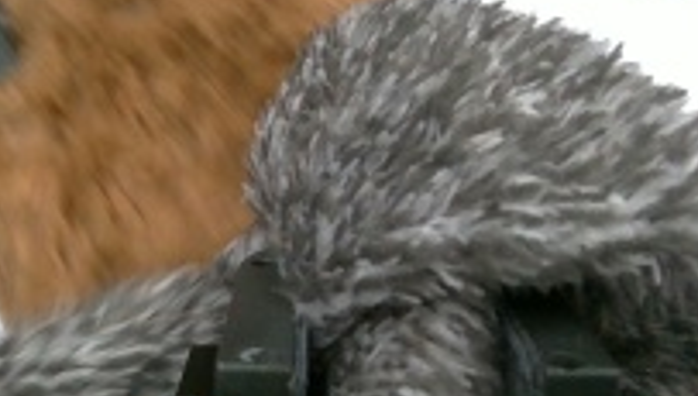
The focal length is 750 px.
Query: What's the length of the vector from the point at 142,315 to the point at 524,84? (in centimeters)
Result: It's about 5.5cm.
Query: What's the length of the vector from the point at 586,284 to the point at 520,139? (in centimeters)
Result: It's about 1.8cm.
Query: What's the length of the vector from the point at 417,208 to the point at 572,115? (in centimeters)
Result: It's about 2.2cm.
